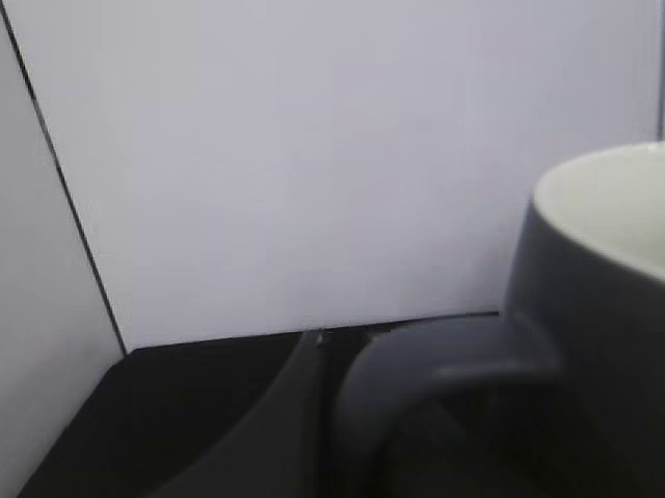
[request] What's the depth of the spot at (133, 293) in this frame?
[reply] 41.5 cm
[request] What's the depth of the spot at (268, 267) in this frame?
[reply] 40.0 cm
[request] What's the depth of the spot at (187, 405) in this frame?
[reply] 33.5 cm
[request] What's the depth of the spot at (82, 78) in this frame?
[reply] 35.3 cm
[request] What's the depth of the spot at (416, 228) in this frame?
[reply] 36.8 cm
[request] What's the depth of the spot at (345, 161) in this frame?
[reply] 36.2 cm
